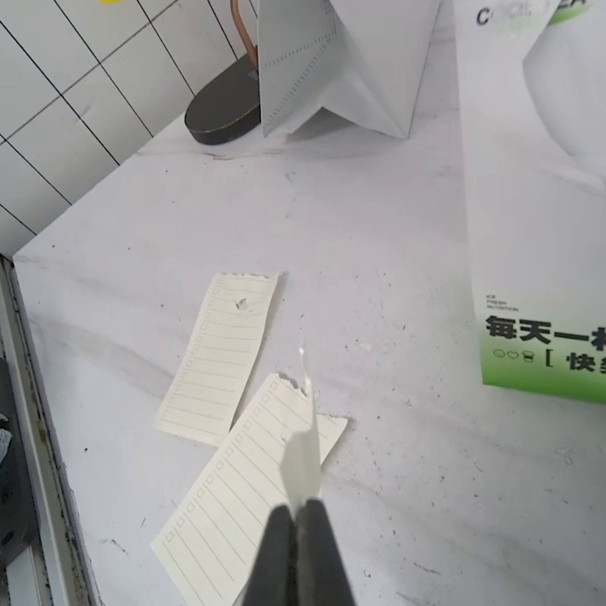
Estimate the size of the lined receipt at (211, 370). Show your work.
True span ≈ 12.7 cm
Opposite edges: (187, 436), (248, 275)
Apparent span = sqrt((248 - 187)^2 + (436 - 275)^2) = 172 px
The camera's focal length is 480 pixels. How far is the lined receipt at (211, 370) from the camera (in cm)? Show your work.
Depth = focal length * true span / apparent span = 480 * 12.7 / 172 = 35.4 cm
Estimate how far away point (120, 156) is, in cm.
65.8
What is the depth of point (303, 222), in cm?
42.1
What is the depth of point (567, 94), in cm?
17.3
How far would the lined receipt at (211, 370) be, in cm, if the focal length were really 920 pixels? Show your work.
Depth = focal length * true span / apparent span = 920 * 12.7 / 172 = 67.9 cm
